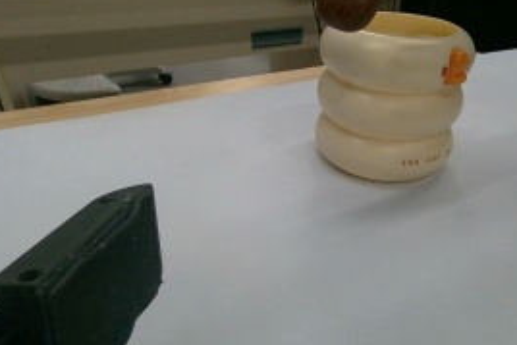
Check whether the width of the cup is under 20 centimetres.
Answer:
Yes.
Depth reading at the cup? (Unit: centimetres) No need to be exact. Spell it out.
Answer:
Twenty-six centimetres.
